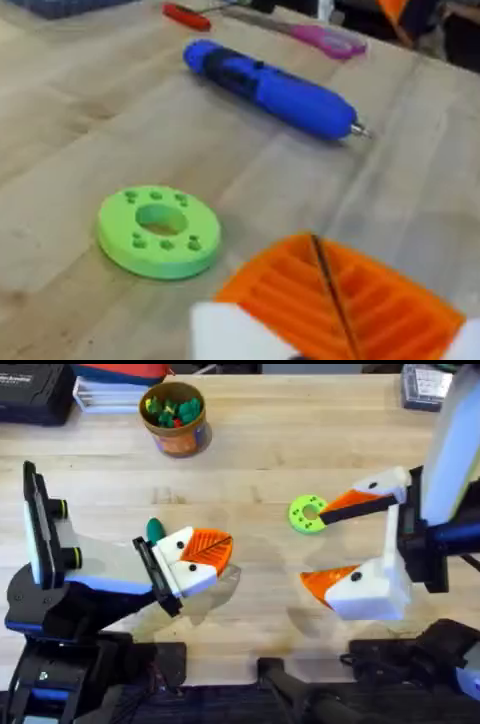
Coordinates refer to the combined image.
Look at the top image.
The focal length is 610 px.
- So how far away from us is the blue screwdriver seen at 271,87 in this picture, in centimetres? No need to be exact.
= 65
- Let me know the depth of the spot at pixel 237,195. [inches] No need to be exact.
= 21
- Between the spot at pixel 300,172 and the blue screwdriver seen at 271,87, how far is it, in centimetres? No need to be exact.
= 11
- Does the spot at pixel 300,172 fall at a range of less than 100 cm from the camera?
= Yes.
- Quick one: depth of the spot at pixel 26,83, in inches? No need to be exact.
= 24
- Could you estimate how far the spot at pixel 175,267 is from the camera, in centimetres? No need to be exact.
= 40
